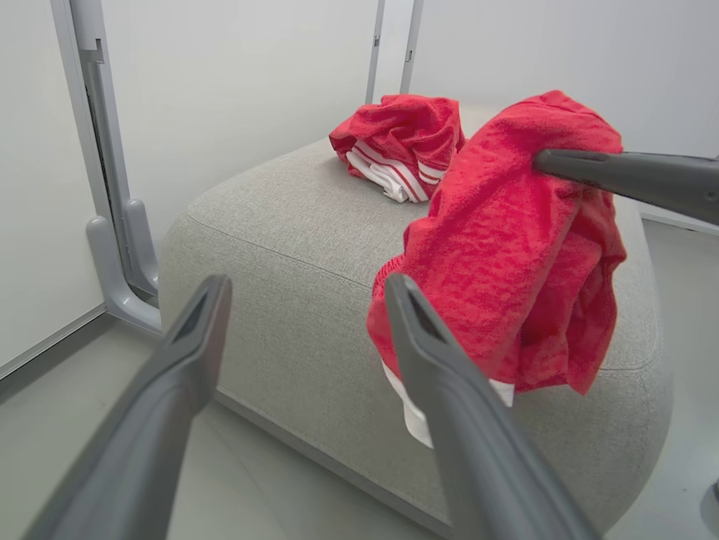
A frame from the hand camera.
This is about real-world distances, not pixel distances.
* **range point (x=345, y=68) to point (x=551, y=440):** 124.1 cm.
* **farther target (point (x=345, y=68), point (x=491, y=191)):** Point (x=345, y=68).
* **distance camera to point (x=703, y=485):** 63.9 cm.
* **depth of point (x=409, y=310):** 8.8 cm.
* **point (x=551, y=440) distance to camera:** 33.4 cm.
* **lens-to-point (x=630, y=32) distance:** 107.7 cm.
